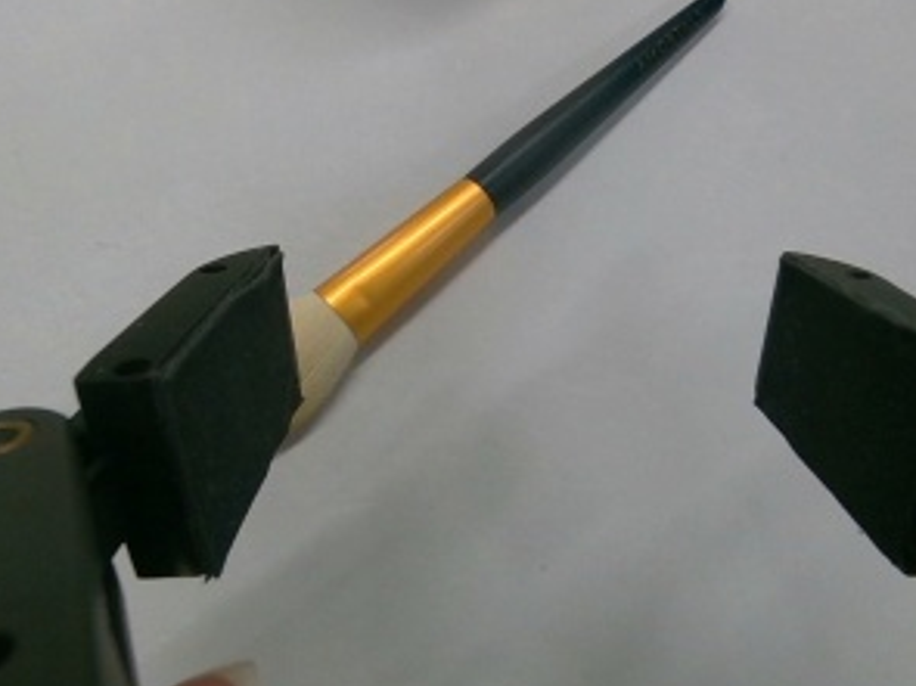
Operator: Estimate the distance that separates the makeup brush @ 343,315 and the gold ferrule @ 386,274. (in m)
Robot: Approximately 0.014 metres.
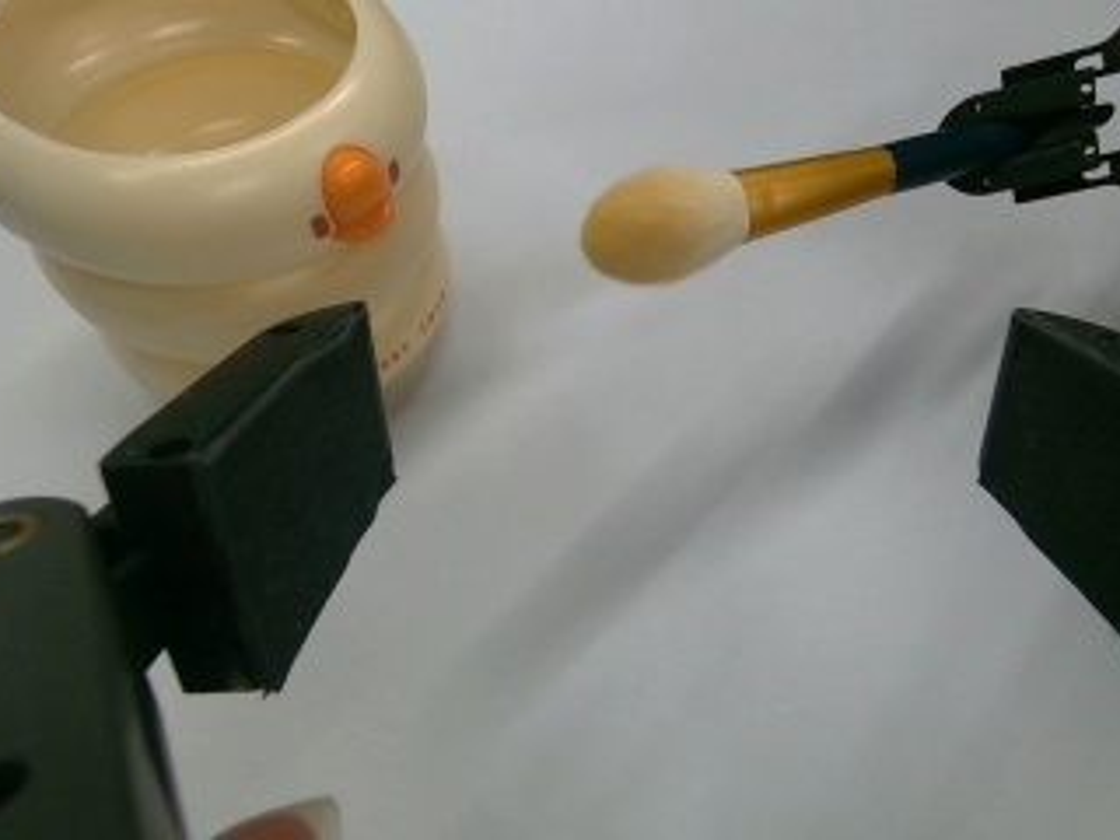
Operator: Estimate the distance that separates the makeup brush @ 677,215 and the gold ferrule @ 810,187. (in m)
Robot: Approximately 0.041 metres.
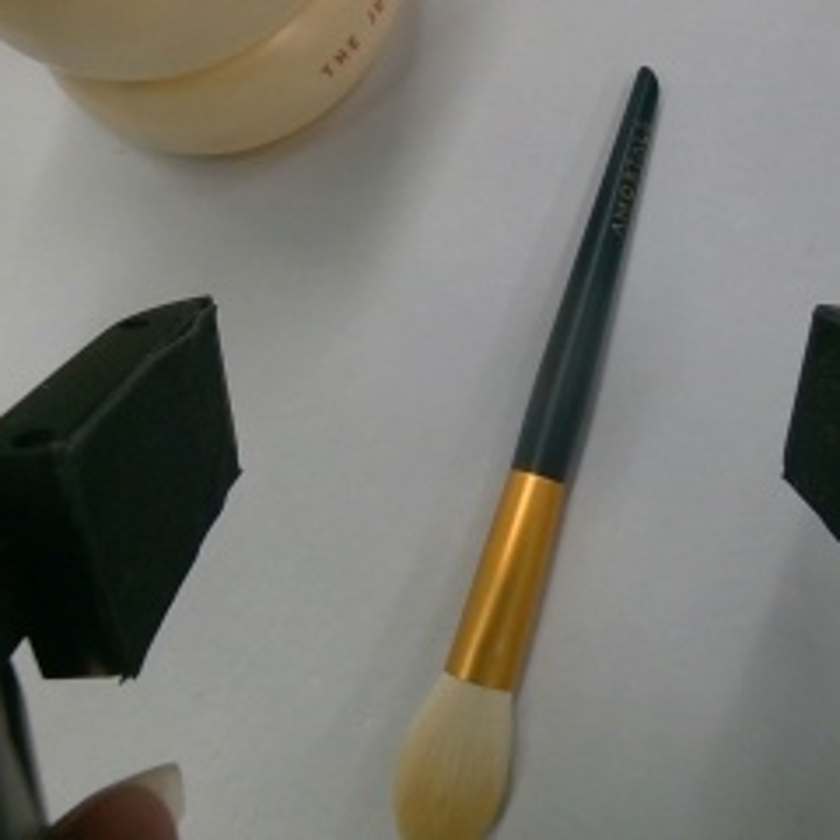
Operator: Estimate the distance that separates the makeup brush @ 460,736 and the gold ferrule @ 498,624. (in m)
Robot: Approximately 0.024 metres.
